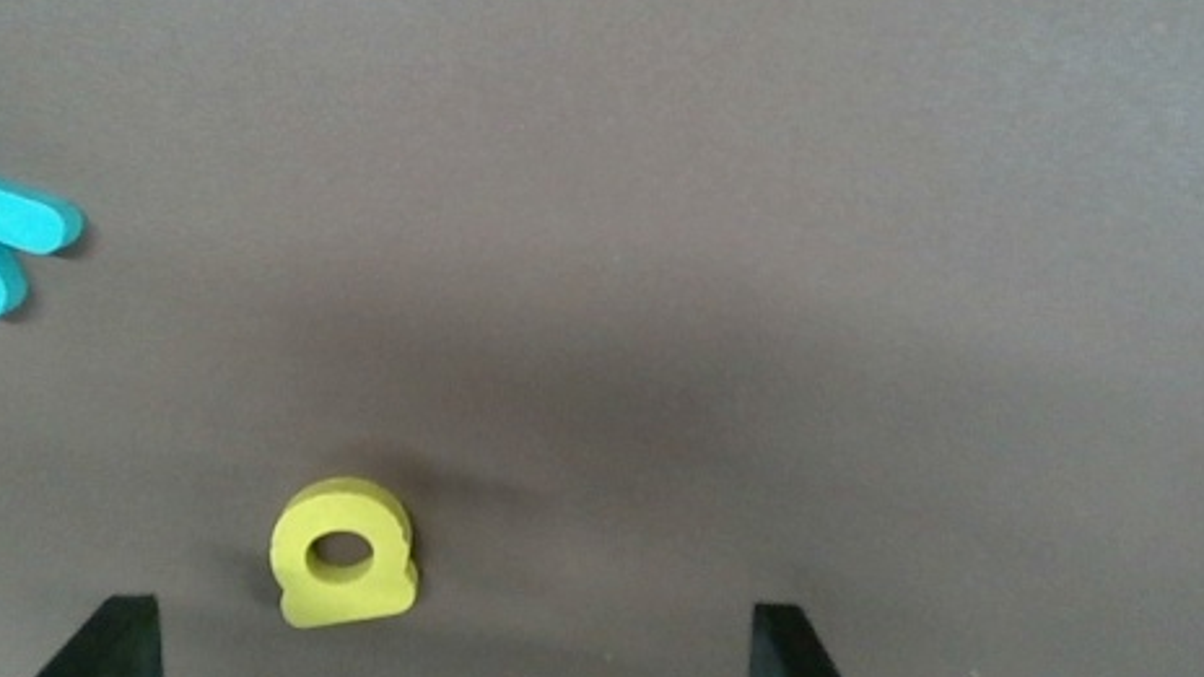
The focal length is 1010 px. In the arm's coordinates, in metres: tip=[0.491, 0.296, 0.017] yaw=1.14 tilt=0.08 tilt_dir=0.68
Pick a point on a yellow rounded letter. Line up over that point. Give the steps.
Yellow rounded letter: at (346, 558)
Spot straight below the gripper: (462, 558)
Error right in the image ≈ -0.021 m
Error up in the image ≈ 0.002 m
Image right, in the arm's axes = (cos(yaw), sin(yaw)) = (cos(1.14), sin(1.14)) = (0.418, 0.909)
Image up, in the arm's axes = (-sin(yaw), cos(yaw)) = (-0.909, 0.418)
Move = error right × image right + error up × image up = -0.021 × (0.418, 0.909) + 0.002 × (-0.909, 0.418) = (-0.011, -0.018) m
Target = tip + move = (0.491, 0.296) + (-0.011, -0.018) = (0.480, 0.278) m
Length of the move = √((-0.011)² + (-0.018)²) = 0.021 m
Already lined up (within 0.02 m)? 0.021 ≥ 0.02, so no
